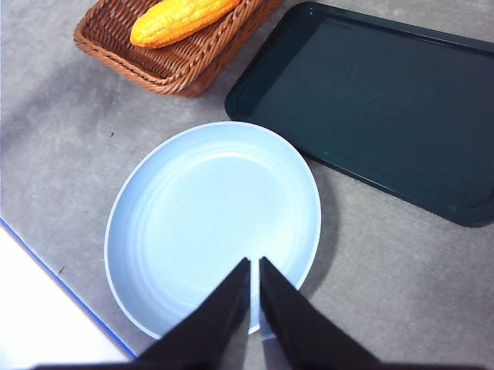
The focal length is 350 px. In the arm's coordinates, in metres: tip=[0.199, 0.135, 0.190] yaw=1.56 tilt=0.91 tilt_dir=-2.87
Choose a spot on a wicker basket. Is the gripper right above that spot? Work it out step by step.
Wicker basket: at (172, 62)
Where the gripper would land: (326, 322)
Gap right in the picture: about -0.148 m
Gap up in the picture: about 0.285 m
Picture right, in the arm's axes = (cos(yaw), sin(yaw)) = (cos(1.56), sin(1.56)) = (0.011, 1.000)
Picture up, in the arm's axes = (-sin(yaw), cos(yaw)) = (-1.000, 0.011)
Move = gap right * picture right + gap up * picture up = -0.148 * (0.011, 1.000) + 0.285 * (-1.000, 0.011) = (-0.287, -0.145) m
Goal = tip + move = (0.199, 0.135) + (-0.287, -0.145) = (-0.088, -0.010) m
Distance to move = sqrt((-0.287)^2 + (-0.145)^2) = 0.322 m
Lined up (within 0.02 m)? 0.322 >= 0.02, so no
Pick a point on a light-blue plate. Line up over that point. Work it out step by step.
Light-blue plate: at (224, 193)
Where the gripper would land: (326, 322)
Gap right in the picture: about -0.085 m
Gap up in the picture: about 0.116 m
Picture right, in the arm's axes = (cos(yaw), sin(yaw)) = (cos(1.56), sin(1.56)) = (0.011, 1.000)
Picture up, in the arm's axes = (-sin(yaw), cos(yaw)) = (-1.000, 0.011)
Move = gap right * picture right + gap up * picture up = -0.085 * (0.011, 1.000) + 0.116 * (-1.000, 0.011) = (-0.117, -0.084) m
Goal = tip + move = (0.199, 0.135) + (-0.117, -0.084) = (0.082, 0.051) m
Distance to move = sqrt((-0.117)^2 + (-0.084)^2) = 0.144 m
Lined up to begin with (within 0.02 m)? 0.144 >= 0.02, so no
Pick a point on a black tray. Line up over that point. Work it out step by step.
Black tray: at (387, 100)
Where the gripper would land: (326, 322)
Gap right in the picture: about 0.072 m
Gap up in the picture: about 0.185 m
Picture right, in the arm's axes = (cos(yaw), sin(yaw)) = (cos(1.56), sin(1.56)) = (0.011, 1.000)
Picture up, in the arm's axes = (-sin(yaw), cos(yaw)) = (-1.000, 0.011)
Move = gap right * picture right + gap up * picture up = 0.072 * (0.011, 1.000) + 0.185 * (-1.000, 0.011) = (-0.184, 0.074) m
Goal = tip + move = (0.199, 0.135) + (-0.184, 0.074) = (0.015, 0.209) m
Distance to move = sqrt((-0.184)^2 + 0.074^2) = 0.198 m
Lined up to begin with (within 0.02 m)? 0.198 >= 0.02, so no
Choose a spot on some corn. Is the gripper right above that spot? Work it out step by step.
Corn: at (170, 21)
Where the gripper would land: (326, 322)
Gap right in the picture: about -0.135 m
Gap up in the picture: about 0.313 m
Picture right, in the arm's axes = (cos(yaw), sin(yaw)) = (cos(1.56), sin(1.56)) = (0.011, 1.000)
Picture up, in the arm's axes = (-sin(yaw), cos(yaw)) = (-1.000, 0.011)
Move = gap right * picture right + gap up * picture up = -0.135 * (0.011, 1.000) + 0.313 * (-1.000, 0.011) = (-0.314, -0.132) m
Goal = tip + move = (0.199, 0.135) + (-0.314, -0.132) = (-0.115, 0.003) m
Distance to move = sqrt((-0.314)^2 + (-0.132)^2) = 0.341 m
Lined up (within 0.02 m)? 0.341 >= 0.02, so no
